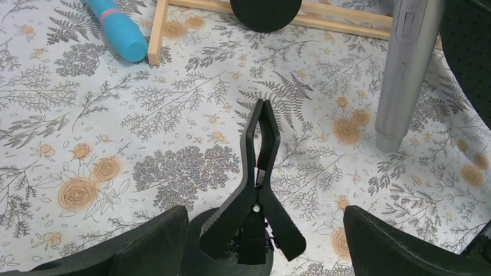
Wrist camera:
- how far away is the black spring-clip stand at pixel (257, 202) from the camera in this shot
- roughly 142 millimetres
